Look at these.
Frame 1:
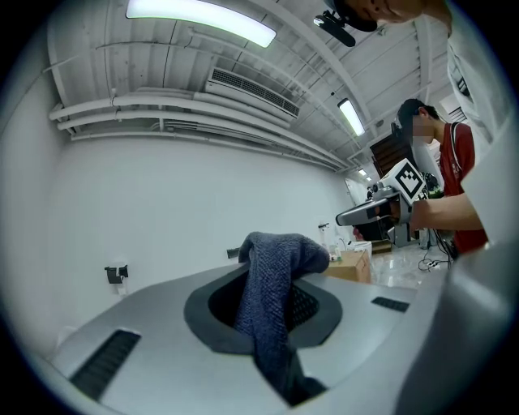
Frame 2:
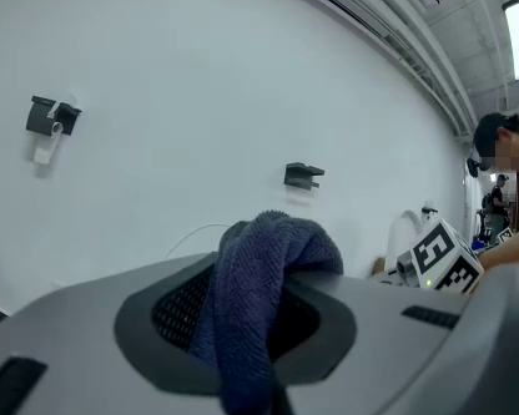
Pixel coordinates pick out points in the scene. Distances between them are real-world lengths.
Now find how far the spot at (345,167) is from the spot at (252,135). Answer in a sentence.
The spot at (252,135) and the spot at (345,167) are 0.62 metres apart.
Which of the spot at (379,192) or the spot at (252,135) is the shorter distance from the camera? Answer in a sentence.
In this photo, of the spot at (379,192) and the spot at (252,135), the one closer to the camera is the spot at (252,135).
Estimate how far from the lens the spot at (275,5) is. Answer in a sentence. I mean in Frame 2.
The camera is separated from the spot at (275,5) by 0.80 metres.
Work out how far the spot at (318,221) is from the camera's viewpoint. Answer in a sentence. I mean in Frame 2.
The camera sees the spot at (318,221) at a depth of 1.01 metres.
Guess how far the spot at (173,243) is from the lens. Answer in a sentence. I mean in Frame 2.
From the lens, the spot at (173,243) is about 0.69 metres away.
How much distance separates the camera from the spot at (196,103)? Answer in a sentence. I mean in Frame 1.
From where the picture was taken, the spot at (196,103) is about 0.94 metres away.
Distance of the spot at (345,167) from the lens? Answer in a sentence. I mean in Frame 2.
From the lens, the spot at (345,167) is about 1.08 metres away.
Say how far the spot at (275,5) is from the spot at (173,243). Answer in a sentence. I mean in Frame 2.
Taking depth into account, the spot at (275,5) and the spot at (173,243) are 1.52 metres apart.
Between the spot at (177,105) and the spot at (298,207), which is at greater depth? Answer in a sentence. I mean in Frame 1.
Ranking the spot at (177,105) and the spot at (298,207) by depth, the farther comes out as the spot at (298,207).
